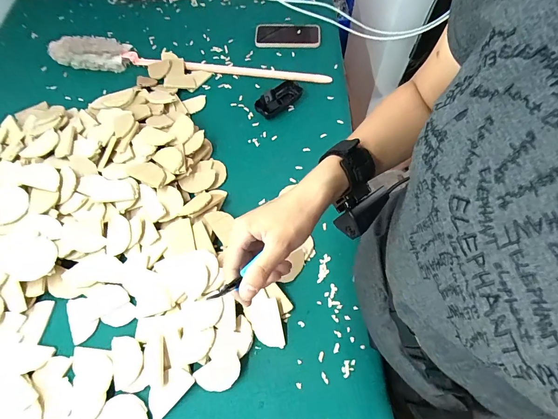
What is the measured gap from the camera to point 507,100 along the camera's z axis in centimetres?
17.2

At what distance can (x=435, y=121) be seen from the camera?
0.712 feet

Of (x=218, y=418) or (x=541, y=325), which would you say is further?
(x=218, y=418)

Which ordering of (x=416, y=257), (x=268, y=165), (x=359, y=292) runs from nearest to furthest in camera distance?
(x=416, y=257) < (x=359, y=292) < (x=268, y=165)

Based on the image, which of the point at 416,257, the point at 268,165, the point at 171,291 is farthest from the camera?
the point at 268,165

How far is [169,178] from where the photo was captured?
0.556 metres

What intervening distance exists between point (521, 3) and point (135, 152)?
1.867 ft

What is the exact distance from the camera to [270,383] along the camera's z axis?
1.457 ft

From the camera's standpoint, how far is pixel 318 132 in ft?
2.097

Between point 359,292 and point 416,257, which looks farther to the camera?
point 359,292

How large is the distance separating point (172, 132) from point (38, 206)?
253 mm

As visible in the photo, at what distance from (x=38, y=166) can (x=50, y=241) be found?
5.37 inches

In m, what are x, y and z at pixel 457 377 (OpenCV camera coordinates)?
(0.165, 0.155, 0.286)

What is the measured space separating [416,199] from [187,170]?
1.429ft

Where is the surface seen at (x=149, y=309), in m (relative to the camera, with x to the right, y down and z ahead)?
(-0.199, 0.152, 0.474)

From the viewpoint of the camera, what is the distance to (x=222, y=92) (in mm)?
703

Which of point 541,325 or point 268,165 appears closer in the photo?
point 541,325

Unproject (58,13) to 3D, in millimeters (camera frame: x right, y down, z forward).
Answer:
(-597, -531, 837)

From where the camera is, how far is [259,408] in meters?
0.432

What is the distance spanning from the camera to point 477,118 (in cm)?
18.6

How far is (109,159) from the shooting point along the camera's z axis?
1.875 ft

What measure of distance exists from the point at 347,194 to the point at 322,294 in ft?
0.744
